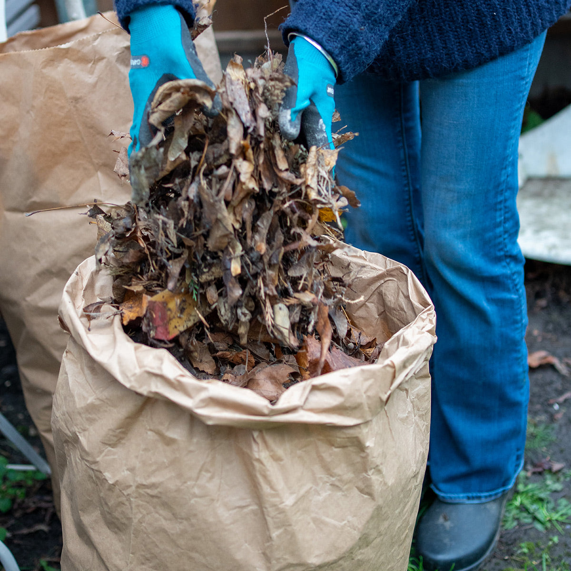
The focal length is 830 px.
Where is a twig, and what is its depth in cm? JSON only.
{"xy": [71, 206], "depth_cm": 119.2}
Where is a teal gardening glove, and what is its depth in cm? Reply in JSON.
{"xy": [158, 62], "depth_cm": 98.6}
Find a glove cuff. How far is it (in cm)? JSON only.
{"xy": [317, 48], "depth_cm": 99.5}
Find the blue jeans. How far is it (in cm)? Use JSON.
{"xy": [454, 246], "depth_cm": 119.7}
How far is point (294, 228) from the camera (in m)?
0.983
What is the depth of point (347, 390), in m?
0.906
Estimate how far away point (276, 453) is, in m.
0.915
